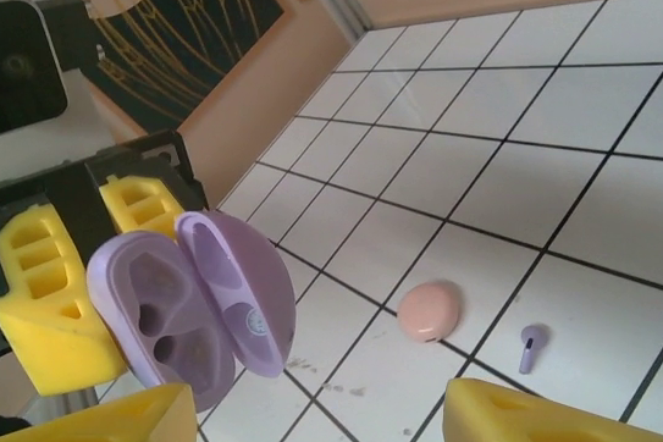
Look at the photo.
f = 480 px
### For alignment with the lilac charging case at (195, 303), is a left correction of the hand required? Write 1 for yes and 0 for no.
1

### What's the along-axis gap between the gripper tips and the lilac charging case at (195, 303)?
About 3.5 centimeters.

